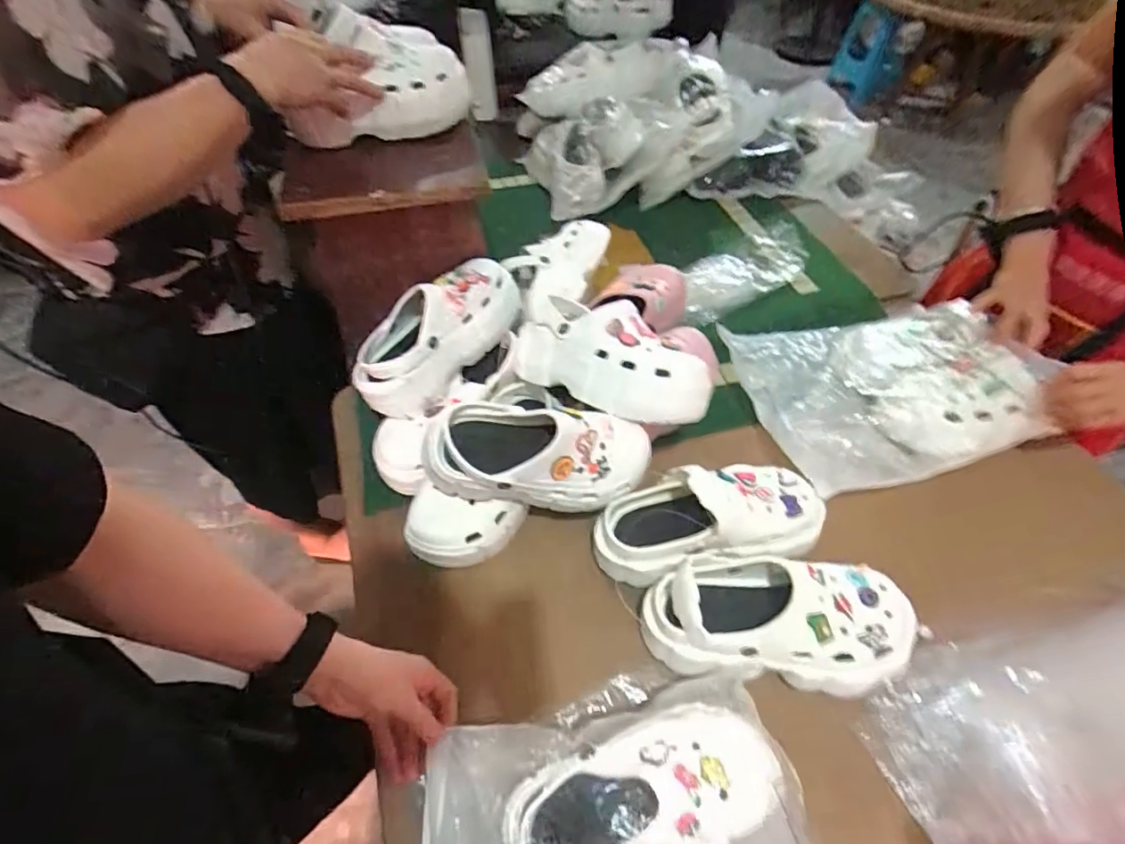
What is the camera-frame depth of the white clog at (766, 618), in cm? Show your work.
Edges: (641, 606), (929, 634)
Physical span across the view ≈ 30.1 cm
Span in pixels = √((929 - 641)² + (634 - 606)²) = 289 px
Focal length ≈ 540 px
Depth = focal length · physical span / span in pixels = 540 · 30.1 / 289 = 56.2 cm
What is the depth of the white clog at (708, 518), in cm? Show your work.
Edges: (592, 549), (825, 502)
Physical span across the view ≈ 27.0 cm
Span in pixels = √((825 - 592)² + (549 - 502)²) = 238 px
Depth = focal length · physical span / span in pixels = 540 · 27.0 / 238 = 61.3 cm
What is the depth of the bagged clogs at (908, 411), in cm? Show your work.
Edges: (749, 400), (1059, 364)
Physical span across the view ≈ 41.8 cm
Span in pixels = √((1059 - 749)² + (400 - 364)²) = 312 px
Depth = focal length · physical span / span in pixels = 540 · 41.8 / 312 = 72.3 cm
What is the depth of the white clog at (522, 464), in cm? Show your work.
Edges: (422, 443), (647, 469)
Physical span across the view ≈ 24.8 cm
Span in pixels = √((647 - 422)² + (469 - 443)²) = 226 px
Depth = focal length · physical span / span in pixels = 540 · 24.8 / 226 = 59.3 cm
